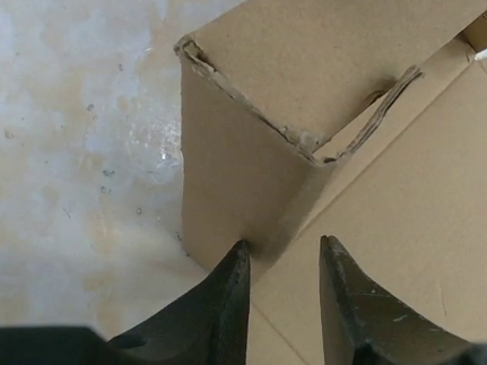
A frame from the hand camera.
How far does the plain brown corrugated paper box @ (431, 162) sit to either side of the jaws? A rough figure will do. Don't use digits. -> right by three inches
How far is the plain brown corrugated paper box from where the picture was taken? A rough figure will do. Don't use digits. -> ten inches
